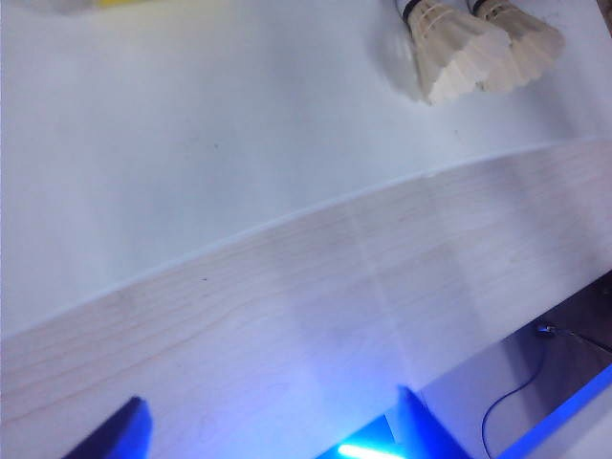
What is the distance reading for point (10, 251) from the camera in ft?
0.649

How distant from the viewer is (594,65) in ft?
1.399

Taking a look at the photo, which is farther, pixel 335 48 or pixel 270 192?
pixel 335 48

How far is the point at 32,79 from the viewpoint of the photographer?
216 mm

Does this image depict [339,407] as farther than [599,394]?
No

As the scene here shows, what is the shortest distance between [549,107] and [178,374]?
0.370 metres

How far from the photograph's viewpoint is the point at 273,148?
264 millimetres

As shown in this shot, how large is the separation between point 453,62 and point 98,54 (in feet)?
0.706

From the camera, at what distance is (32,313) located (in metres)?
0.197

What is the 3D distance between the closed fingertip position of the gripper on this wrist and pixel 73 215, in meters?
0.165

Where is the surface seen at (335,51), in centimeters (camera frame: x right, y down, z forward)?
(1.4, -12.3, 29.8)

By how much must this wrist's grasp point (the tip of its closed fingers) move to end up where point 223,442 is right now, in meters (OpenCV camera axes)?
(-0.048, 0.095, 0.179)

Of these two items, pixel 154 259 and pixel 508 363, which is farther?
pixel 508 363

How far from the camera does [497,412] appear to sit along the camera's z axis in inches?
49.09

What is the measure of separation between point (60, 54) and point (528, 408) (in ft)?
4.779

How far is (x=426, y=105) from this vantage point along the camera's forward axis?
1.063 feet

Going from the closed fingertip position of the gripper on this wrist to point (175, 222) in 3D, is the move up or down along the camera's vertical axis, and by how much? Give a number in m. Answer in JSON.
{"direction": "up", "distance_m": 0.042}

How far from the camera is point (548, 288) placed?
0.422 metres

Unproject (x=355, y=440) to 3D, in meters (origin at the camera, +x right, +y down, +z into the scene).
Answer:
(0.029, 0.150, 0.311)

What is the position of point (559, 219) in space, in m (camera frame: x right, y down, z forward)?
(0.252, -0.012, 0.448)

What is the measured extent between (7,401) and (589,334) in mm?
1672

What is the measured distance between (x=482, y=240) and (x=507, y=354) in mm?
1059

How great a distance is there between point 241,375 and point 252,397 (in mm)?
16

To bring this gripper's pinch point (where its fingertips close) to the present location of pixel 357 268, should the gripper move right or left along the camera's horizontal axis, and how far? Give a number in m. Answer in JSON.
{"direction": "right", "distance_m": 0.043}

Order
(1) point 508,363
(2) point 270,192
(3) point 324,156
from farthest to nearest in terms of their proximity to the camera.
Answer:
(1) point 508,363
(3) point 324,156
(2) point 270,192

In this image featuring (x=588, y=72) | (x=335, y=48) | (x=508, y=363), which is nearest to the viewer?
(x=335, y=48)

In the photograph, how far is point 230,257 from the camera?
29.9 cm
